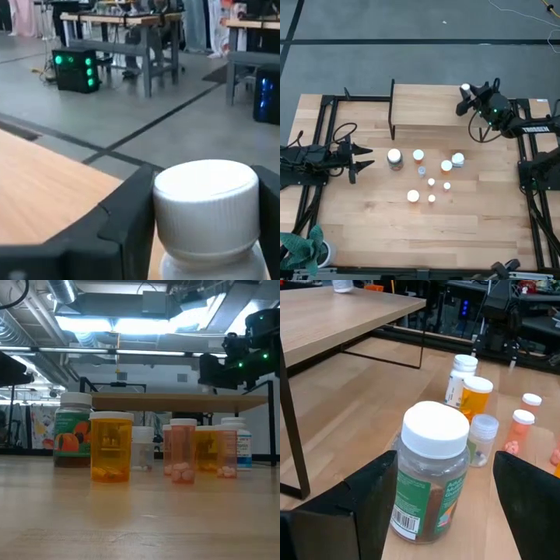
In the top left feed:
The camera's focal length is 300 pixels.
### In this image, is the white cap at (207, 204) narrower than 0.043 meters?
Yes

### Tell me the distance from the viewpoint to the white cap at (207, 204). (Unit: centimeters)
7.8 centimeters

